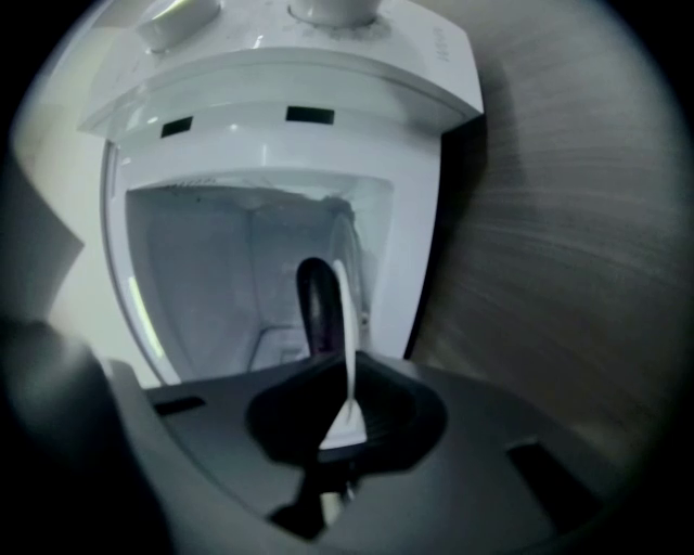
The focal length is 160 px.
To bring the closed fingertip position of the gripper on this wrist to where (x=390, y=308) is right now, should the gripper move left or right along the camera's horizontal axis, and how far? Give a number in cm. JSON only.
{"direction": "right", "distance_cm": 3.6}

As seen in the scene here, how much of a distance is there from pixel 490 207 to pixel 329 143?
3.65 inches

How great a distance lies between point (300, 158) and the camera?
6.9cm

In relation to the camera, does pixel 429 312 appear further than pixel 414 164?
Yes

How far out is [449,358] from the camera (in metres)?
0.097

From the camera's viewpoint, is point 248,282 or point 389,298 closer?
point 389,298

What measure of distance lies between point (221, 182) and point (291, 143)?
0.058 meters

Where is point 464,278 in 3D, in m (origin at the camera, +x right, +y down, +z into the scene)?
(0.072, 0.002, 0.090)

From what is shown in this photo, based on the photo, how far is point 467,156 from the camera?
7.8 cm

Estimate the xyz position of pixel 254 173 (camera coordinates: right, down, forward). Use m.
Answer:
(-0.052, -0.054, 0.073)

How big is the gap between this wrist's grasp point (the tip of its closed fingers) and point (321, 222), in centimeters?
25.9

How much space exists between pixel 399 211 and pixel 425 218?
2.0cm

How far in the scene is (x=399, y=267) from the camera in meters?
0.103

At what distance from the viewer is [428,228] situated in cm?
9.8

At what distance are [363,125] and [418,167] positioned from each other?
4.0 centimetres

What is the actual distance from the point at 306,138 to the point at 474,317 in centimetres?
13.4

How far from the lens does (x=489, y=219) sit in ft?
0.234

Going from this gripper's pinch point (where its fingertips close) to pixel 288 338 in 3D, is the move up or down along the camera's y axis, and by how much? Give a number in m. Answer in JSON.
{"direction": "down", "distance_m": 0.094}

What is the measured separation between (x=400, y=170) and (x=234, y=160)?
0.088m

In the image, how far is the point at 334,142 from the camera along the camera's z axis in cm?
6.9

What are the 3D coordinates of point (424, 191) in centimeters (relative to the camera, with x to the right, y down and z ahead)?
(4.6, -5.1, 8.9)

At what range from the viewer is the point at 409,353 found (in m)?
0.144

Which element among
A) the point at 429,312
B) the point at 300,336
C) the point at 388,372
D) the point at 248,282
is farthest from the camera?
the point at 300,336

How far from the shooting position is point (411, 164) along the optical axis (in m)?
0.082

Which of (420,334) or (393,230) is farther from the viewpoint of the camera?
(420,334)

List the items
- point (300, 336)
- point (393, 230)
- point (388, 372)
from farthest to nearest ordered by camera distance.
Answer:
point (300, 336) > point (393, 230) > point (388, 372)

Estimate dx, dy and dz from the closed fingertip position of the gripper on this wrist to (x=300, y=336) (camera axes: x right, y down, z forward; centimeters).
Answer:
(-10.7, 9.1, 25.0)
